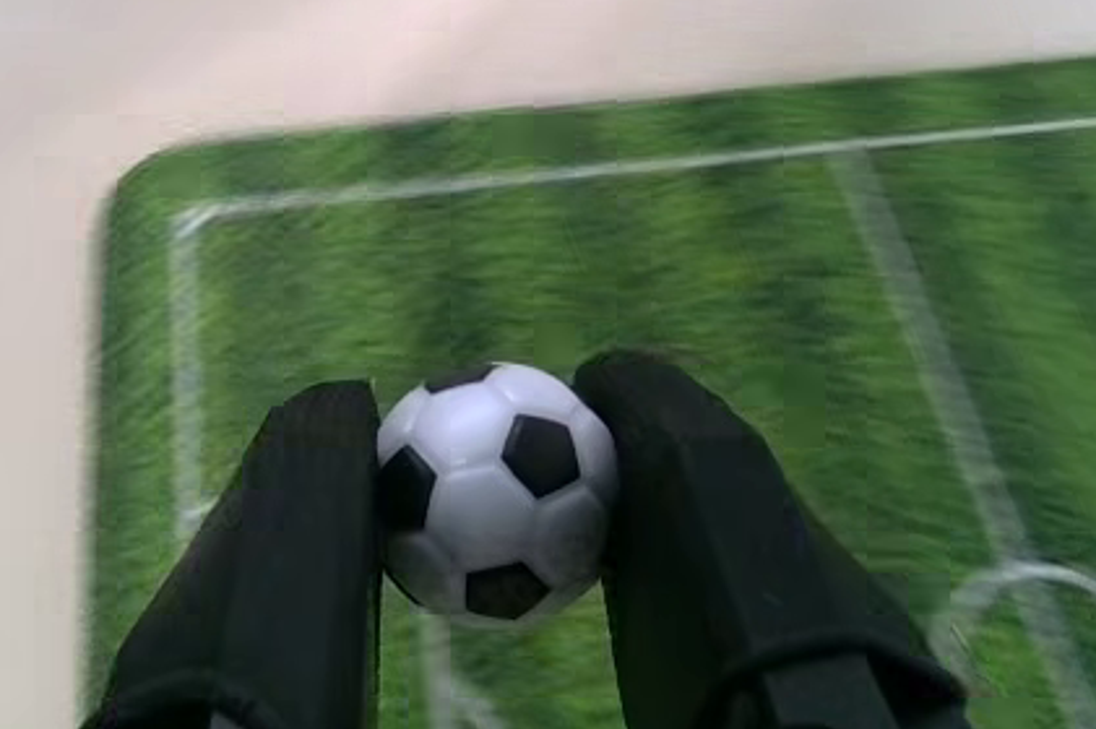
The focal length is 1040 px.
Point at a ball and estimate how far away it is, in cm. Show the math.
Position in the image: (498, 464)
Edge pixels: (497, 363), (497, 626)
Span in pixels = 626 − 363 = 263 px
Real span ≈ 2.2 cm
Distance from the camera = focal length × real span ÷ span in pixels = 1040 × 2.2 ÷ 263 = 8.7 cm
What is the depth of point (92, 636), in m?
0.127
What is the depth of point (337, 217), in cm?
16.2
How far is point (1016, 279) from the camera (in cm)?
15.9
